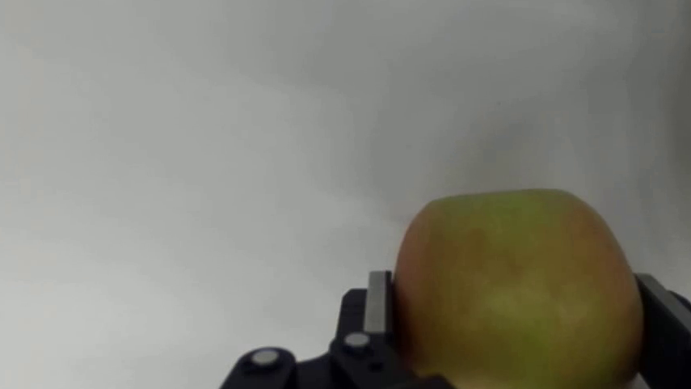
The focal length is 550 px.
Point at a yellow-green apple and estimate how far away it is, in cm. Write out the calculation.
Pixel: (524, 298)
Opposite edges: (396, 308), (642, 308)
Span in the image = 642 - 396 = 246 px
Real span ≈ 6.3 cm
Depth = focal length · real span / span in the image = 550 · 6.3 / 246 = 14.1 cm
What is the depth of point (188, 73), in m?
0.161
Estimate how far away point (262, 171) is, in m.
0.173
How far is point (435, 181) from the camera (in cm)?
17.5
